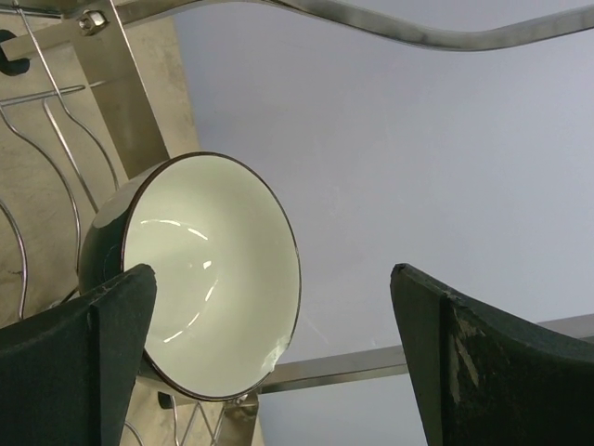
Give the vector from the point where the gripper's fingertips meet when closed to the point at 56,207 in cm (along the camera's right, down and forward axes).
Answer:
(-13.8, -2.7, 8.9)

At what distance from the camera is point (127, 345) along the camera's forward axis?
4.68 inches

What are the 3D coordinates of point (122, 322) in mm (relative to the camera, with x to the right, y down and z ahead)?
(-51, 29, 116)

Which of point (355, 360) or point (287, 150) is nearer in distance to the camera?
point (355, 360)

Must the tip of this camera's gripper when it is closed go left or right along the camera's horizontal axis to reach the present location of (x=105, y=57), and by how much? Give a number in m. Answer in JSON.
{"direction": "left", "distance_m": 0.086}

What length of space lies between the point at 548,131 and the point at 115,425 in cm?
53.2

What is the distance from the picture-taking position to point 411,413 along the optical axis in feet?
1.78

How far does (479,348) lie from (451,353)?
0.01 metres

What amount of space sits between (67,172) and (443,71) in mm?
426

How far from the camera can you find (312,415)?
22.04 inches

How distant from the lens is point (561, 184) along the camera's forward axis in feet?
1.60

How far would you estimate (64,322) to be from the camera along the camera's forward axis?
0.282ft

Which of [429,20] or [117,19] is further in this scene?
[429,20]

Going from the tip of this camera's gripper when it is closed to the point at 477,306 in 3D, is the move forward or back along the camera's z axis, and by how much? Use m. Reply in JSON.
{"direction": "back", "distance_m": 0.046}

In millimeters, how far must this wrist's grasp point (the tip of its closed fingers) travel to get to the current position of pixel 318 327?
416

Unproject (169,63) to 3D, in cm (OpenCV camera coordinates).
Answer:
(-14.7, -18.3, 45.8)

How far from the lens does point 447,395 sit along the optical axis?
0.10 meters

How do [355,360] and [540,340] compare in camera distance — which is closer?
[540,340]

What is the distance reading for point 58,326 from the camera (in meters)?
0.08

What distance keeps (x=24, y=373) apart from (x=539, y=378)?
90 millimetres

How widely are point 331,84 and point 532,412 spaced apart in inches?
19.08

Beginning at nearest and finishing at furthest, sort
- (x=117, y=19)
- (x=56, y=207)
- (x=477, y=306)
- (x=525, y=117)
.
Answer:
(x=477, y=306)
(x=117, y=19)
(x=56, y=207)
(x=525, y=117)

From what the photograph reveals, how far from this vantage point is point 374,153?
0.51 metres

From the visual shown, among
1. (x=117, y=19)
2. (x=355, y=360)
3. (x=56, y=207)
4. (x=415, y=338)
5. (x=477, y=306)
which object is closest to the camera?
(x=477, y=306)

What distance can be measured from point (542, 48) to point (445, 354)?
0.50 m

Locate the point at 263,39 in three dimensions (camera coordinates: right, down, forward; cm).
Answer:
(-4.4, -23.3, 51.3)

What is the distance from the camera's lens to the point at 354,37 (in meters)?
0.50
